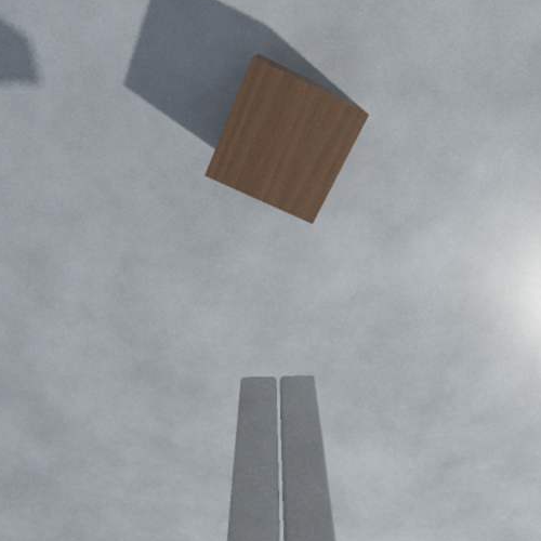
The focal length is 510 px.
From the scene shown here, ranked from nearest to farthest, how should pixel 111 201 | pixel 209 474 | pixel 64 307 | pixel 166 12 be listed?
pixel 166 12, pixel 111 201, pixel 64 307, pixel 209 474

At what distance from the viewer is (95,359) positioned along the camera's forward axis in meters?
0.354

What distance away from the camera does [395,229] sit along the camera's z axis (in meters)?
0.309

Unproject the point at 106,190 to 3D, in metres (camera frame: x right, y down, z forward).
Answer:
(-0.098, -0.047, 0.304)

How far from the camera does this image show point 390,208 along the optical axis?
30.3cm

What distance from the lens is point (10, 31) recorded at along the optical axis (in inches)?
10.62

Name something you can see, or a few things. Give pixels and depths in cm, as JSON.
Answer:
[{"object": "cube", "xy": [286, 139], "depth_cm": 23.2}]

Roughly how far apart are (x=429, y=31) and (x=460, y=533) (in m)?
0.384

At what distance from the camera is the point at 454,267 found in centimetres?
31.8

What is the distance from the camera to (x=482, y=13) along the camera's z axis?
26.0 cm

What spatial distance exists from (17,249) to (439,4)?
28.1 centimetres

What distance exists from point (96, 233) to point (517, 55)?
26.0 centimetres

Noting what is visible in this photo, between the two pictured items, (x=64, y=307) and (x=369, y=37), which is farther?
(x=64, y=307)

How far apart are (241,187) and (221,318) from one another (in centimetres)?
12.1

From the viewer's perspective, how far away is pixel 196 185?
30.1 centimetres

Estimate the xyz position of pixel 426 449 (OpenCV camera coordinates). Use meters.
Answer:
(0.119, 0.136, 0.379)

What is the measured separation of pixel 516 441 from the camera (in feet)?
1.228

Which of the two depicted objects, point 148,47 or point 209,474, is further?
point 209,474
